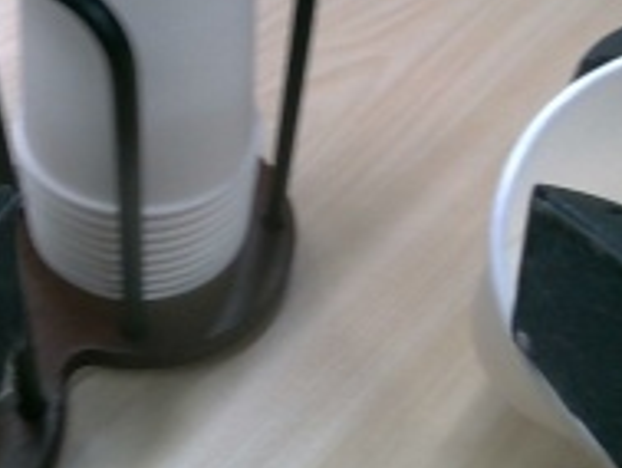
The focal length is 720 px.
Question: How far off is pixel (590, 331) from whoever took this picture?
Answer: Roughly 3.4 inches from the viewpoint.

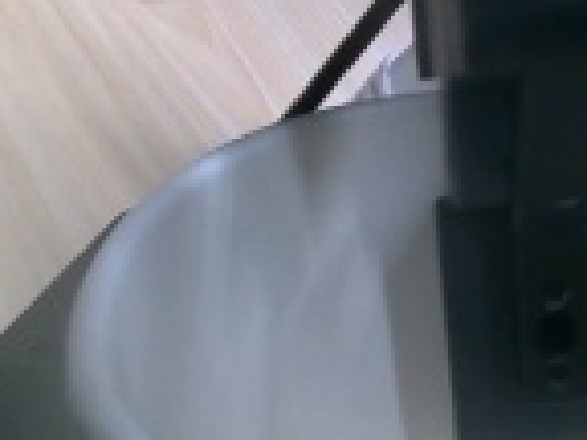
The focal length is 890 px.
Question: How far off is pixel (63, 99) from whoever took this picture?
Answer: Roughly 10.6 inches from the viewpoint.

